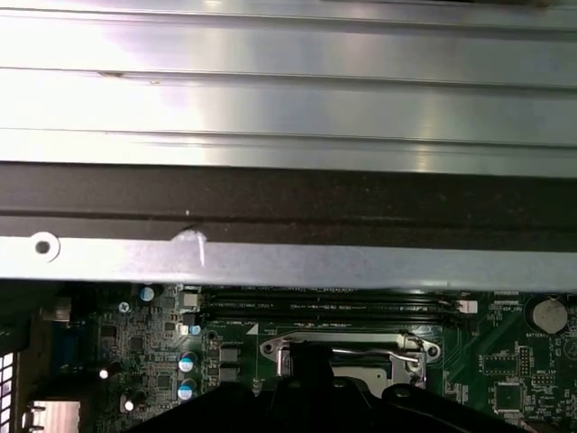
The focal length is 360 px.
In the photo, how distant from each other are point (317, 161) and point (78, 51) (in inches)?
6.73

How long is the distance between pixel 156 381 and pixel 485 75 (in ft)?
0.921

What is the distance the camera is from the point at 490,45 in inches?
9.24

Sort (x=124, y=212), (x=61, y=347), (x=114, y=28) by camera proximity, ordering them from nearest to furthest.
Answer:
(x=124, y=212), (x=61, y=347), (x=114, y=28)

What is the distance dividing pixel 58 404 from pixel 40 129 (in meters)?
0.169

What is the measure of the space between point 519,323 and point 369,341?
0.090 meters

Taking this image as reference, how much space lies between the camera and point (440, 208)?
0.056 meters

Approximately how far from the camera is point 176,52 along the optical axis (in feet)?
0.758

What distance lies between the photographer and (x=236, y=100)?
234 millimetres

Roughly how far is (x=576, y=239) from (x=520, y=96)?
0.226 m

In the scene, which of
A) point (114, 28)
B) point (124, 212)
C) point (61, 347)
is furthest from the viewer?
point (114, 28)

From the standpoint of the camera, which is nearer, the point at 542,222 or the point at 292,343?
the point at 542,222

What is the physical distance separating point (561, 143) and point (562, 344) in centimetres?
13.0

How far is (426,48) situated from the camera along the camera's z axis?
0.235m

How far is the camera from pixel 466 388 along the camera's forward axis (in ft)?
0.668

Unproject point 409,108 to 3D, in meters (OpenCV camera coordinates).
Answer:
(0.081, -0.075, 0.236)

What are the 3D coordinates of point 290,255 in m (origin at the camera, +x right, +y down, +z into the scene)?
(0.000, 0.005, 0.056)

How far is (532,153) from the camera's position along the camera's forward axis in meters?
0.237

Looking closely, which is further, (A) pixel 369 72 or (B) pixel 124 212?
(A) pixel 369 72

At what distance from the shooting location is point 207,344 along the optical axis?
0.201 m

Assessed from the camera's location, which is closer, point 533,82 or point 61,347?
point 61,347

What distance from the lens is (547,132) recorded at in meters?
0.236

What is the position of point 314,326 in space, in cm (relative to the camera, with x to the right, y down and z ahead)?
(1.5, 5.9, 20.2)
